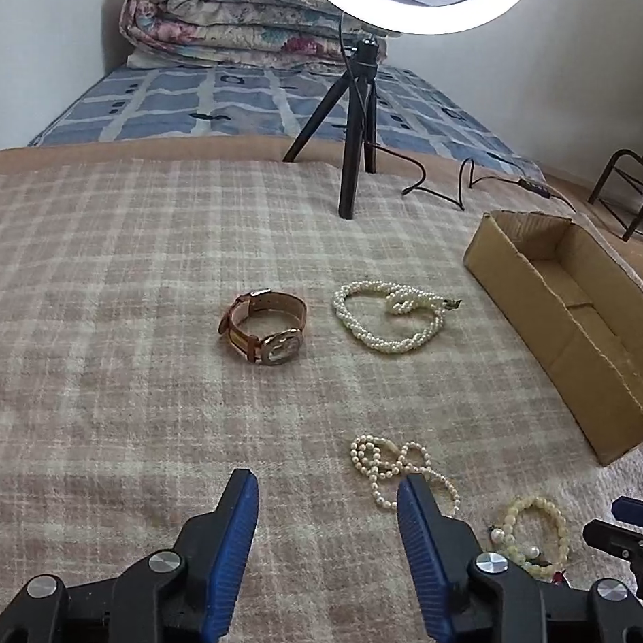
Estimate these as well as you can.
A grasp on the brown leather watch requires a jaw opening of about 59 mm.
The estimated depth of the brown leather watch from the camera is 282 mm.
